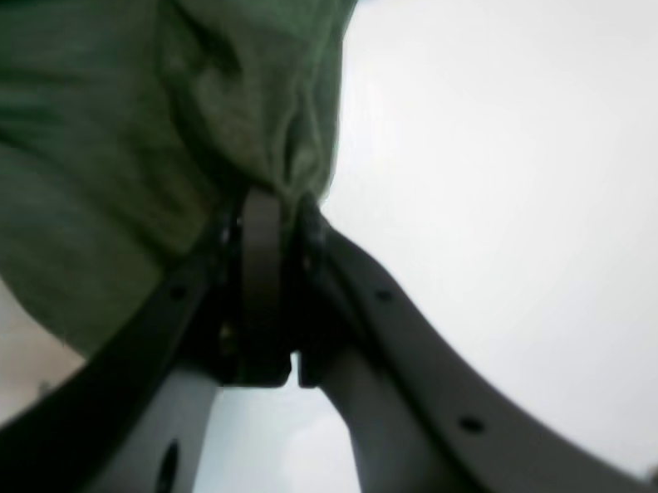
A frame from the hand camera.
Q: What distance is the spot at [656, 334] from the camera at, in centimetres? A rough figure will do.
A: approximately 26 cm
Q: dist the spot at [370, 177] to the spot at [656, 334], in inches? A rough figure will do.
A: approximately 7 in
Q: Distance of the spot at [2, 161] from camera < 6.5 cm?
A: no
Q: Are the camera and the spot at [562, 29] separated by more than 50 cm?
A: no
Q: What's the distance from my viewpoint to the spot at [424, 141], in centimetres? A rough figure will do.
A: approximately 21 cm
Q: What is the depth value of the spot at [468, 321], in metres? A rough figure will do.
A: approximately 0.23 m
